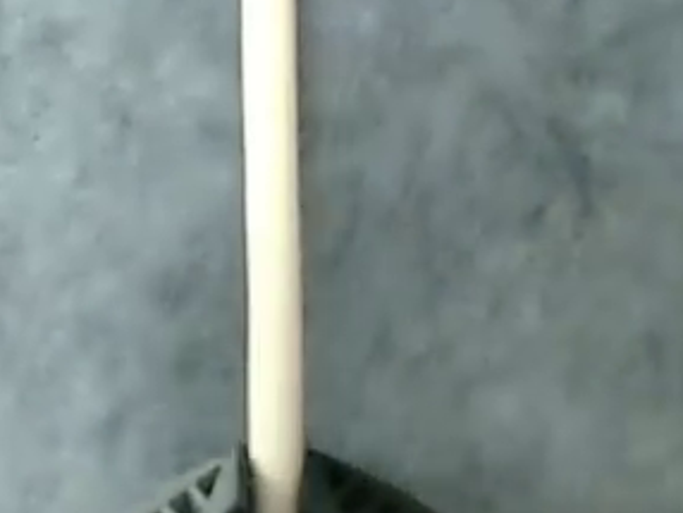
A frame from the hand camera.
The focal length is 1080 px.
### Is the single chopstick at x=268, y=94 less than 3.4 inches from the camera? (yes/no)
No.

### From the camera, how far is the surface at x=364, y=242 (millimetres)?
Approximately 121 millimetres.

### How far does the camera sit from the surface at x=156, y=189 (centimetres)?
Maybe 11.9 centimetres.

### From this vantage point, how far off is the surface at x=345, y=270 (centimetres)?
About 12.1 centimetres.

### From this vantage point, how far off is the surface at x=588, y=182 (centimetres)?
Maybe 12.2 centimetres.

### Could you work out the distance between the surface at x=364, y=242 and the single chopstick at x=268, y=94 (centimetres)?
Estimated: 1.9 centimetres.

